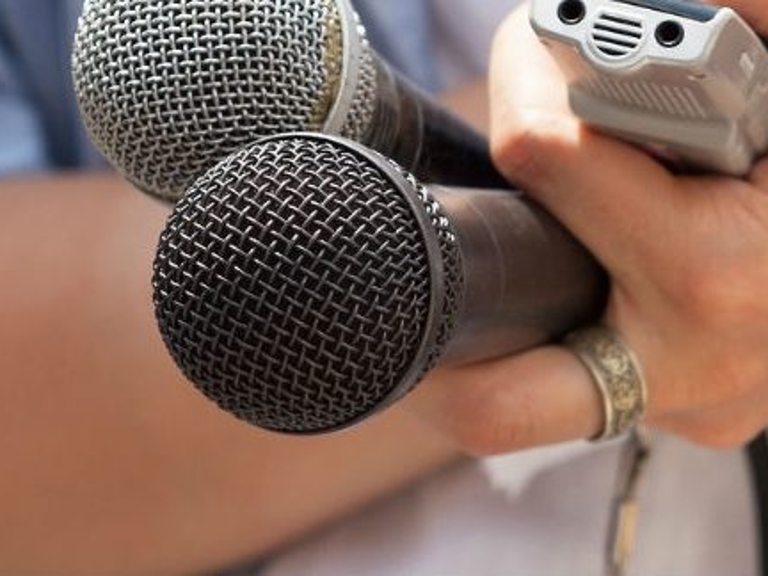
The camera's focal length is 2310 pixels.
Depth-wise, how much farther is the gold ring near x=612, y=377 than the silver microphone near x=244, y=64?
=> About 6.8 cm
Would you say the spot at pixel x=116, y=230 sits under 30 cm away from the camera?
=> Nope
Say whether the spot at pixel x=18, y=230 is located less than 26 cm from the camera that shot this.
=> Nope
distance camera the black microphone near x=352, y=280
=> About 35.3 cm
